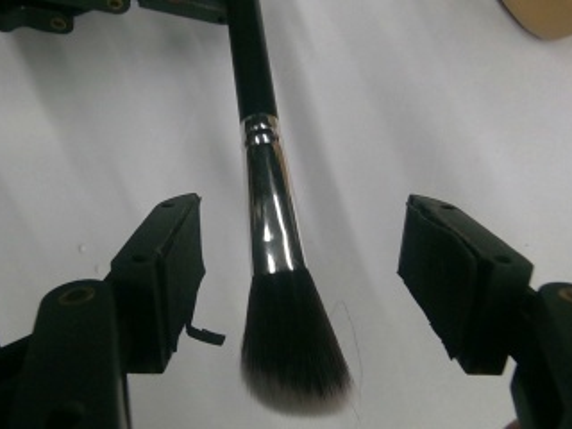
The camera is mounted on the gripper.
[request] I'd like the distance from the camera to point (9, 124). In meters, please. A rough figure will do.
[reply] Approx. 0.16m.
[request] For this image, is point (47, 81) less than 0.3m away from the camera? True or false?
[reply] True.
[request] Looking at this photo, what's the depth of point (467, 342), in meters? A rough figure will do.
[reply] Approx. 0.08m.
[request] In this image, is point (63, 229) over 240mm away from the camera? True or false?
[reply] False.
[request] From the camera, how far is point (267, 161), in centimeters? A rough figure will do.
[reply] Approx. 9cm.
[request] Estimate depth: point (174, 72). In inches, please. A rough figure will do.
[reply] Approx. 7in.
